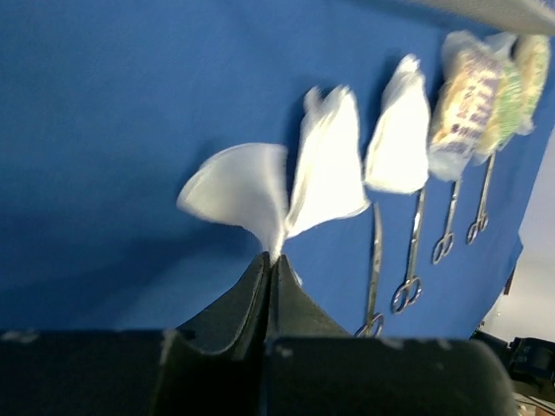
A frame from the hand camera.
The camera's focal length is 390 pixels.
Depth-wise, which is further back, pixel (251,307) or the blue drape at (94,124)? The blue drape at (94,124).
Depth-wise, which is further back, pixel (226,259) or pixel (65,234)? Pixel (226,259).
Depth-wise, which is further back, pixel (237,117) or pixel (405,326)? Pixel (405,326).
